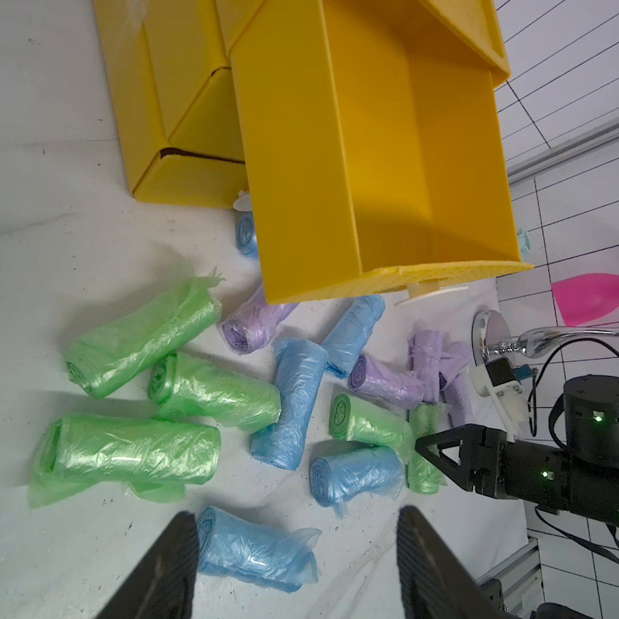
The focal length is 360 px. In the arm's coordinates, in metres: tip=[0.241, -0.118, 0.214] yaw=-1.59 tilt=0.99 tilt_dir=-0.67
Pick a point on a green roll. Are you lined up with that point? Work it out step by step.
Green roll: pixel (125, 346)
Going straight down, the gripper lands at: (99, 464)
Gap right in the image: about 0.006 m
Gap up in the image: about 0.068 m
Image right, in the arm's axes = (cos(yaw), sin(yaw)) = (cos(-1.59), sin(-1.59)) = (-0.019, -1.000)
Image up, in the arm's axes = (-sin(yaw), cos(yaw)) = (1.000, -0.019)
Move = gap right * image right + gap up * image up = 0.006 * (-0.019, -1.000) + 0.068 * (1.000, -0.019) = (0.068, -0.007) m
New position = tip + move = (0.241, -0.118) + (0.068, -0.007) = (0.309, -0.125) m
Distance to move = sqrt(0.068^2 + (-0.007)^2) = 0.068 m
Lined up (within 0.02 m)? 0.068 >= 0.02, so no
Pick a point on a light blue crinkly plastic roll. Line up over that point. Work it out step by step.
Light blue crinkly plastic roll: pixel (277, 443)
Going straight down, the gripper lands at: (99, 464)
Gap right in the image: about 0.136 m
Gap up in the image: about 0.006 m
Image right, in the arm's axes = (cos(yaw), sin(yaw)) = (cos(-1.59), sin(-1.59)) = (-0.019, -1.000)
Image up, in the arm's axes = (-sin(yaw), cos(yaw)) = (1.000, -0.019)
Move = gap right * image right + gap up * image up = 0.136 * (-0.019, -1.000) + 0.006 * (1.000, -0.019) = (0.003, -0.136) m
New position = tip + move = (0.241, -0.118) + (0.003, -0.136) = (0.244, -0.254) m
Distance to move = sqrt(0.003^2 + (-0.136)^2) = 0.136 m
Lined up before the move (within 0.02 m)? 0.136 >= 0.02, so no
